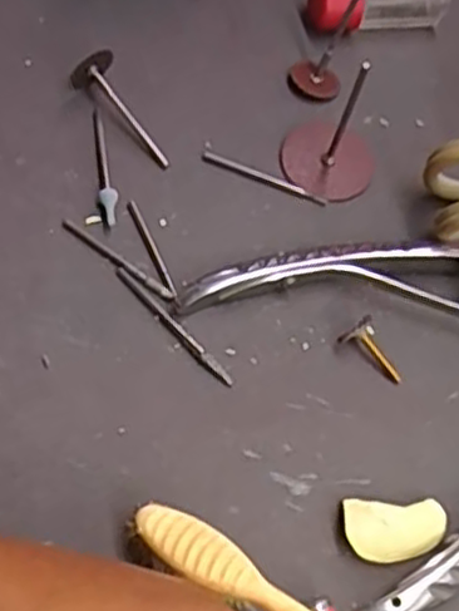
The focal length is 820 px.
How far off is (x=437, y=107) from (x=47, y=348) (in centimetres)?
16.7

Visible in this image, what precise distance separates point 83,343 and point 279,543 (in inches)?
3.14

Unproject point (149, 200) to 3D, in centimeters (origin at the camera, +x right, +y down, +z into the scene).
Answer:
(-2.6, -3.4, 26.7)

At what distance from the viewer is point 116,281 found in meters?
0.251

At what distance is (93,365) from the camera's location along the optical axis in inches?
9.27

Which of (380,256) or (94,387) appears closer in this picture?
(94,387)

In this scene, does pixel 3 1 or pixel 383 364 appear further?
pixel 3 1

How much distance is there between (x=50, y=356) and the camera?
235mm

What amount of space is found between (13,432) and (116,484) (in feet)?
0.104

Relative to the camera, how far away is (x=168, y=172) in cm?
27.5

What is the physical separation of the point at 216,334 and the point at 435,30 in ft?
0.530

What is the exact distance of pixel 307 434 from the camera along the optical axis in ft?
0.758

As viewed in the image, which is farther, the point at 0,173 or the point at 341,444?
the point at 0,173

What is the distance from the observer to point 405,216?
28.1cm

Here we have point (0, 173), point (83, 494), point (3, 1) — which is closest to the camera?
point (83, 494)

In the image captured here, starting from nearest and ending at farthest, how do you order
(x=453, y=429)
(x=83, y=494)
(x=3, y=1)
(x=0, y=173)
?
(x=83, y=494)
(x=453, y=429)
(x=0, y=173)
(x=3, y=1)

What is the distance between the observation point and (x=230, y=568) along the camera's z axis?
0.196m

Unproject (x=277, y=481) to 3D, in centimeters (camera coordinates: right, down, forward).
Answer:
(1.3, 4.8, 22.4)

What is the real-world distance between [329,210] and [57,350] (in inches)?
4.04

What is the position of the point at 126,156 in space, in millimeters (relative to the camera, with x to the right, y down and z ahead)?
(-34, -49, 273)

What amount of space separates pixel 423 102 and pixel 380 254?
0.080 meters

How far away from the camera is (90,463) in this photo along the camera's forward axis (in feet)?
0.713

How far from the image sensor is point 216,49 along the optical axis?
0.310 meters
